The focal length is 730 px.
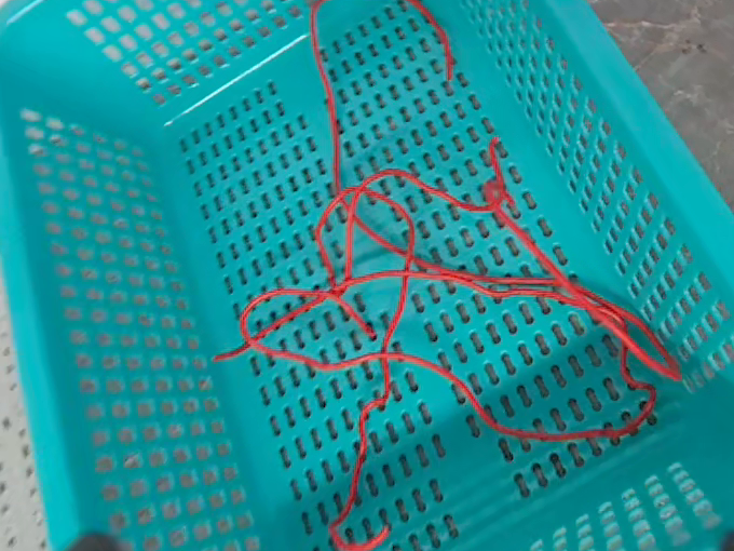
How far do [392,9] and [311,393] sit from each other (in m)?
0.205

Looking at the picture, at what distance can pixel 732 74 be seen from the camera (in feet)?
1.098

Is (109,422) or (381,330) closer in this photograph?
(109,422)

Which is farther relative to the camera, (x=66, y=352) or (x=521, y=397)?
(x=521, y=397)

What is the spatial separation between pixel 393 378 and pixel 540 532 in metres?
0.092

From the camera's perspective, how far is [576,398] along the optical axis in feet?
1.081

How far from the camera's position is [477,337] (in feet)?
1.163

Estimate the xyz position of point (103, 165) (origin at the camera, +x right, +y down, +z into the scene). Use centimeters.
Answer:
(-13.9, -5.7, 39.3)

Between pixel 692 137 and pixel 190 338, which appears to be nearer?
pixel 692 137

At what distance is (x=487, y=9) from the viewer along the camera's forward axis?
336 millimetres

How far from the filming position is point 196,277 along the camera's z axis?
1.337 ft

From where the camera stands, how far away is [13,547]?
34.9 cm

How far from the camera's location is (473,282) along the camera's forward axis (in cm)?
35.7

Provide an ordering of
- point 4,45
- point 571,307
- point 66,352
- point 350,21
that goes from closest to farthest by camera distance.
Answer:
point 66,352 < point 571,307 < point 4,45 < point 350,21

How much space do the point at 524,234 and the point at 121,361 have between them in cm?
19.2

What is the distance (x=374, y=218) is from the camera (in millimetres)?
383

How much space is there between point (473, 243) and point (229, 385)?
0.464 feet

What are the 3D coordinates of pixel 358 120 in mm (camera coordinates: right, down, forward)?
(-3, -82, 398)

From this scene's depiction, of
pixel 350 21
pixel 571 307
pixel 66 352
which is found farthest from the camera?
pixel 350 21

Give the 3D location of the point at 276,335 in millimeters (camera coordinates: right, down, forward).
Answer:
(-45, 26, 388)

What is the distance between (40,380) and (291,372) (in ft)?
0.394

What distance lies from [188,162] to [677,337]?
0.934ft

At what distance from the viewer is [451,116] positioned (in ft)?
1.244
